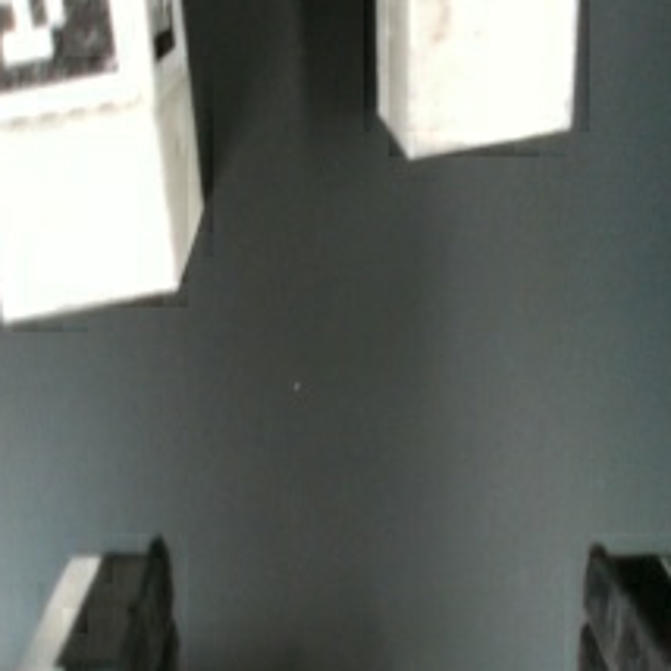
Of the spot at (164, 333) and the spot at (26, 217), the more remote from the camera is the spot at (164, 333).
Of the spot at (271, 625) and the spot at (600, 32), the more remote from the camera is the spot at (271, 625).
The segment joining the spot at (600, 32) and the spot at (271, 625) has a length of 126 mm.
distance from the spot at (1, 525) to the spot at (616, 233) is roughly 168 mm
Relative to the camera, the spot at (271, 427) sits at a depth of 134 mm.
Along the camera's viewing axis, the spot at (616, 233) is 132 mm out.
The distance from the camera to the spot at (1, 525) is 131 mm.
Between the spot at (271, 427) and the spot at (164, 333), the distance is 30 mm.
